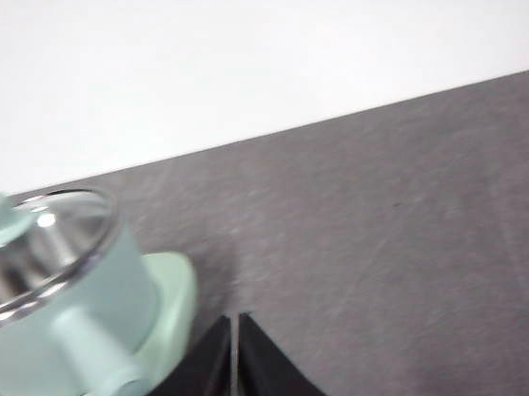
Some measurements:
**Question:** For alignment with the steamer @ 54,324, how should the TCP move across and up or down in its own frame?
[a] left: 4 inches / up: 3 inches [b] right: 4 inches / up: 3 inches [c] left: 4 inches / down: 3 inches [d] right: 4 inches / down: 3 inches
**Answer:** [c]

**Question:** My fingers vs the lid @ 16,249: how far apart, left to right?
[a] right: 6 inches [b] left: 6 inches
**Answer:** [b]

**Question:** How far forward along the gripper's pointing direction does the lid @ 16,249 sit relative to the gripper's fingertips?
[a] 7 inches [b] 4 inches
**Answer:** [a]

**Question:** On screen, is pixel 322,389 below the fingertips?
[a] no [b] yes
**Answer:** [b]

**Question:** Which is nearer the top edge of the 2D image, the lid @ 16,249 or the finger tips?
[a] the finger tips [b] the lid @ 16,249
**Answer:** [b]

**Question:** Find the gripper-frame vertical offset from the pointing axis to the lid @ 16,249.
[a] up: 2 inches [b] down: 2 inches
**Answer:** [b]

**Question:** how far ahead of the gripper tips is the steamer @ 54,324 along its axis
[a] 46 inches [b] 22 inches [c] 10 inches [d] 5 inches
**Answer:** [d]

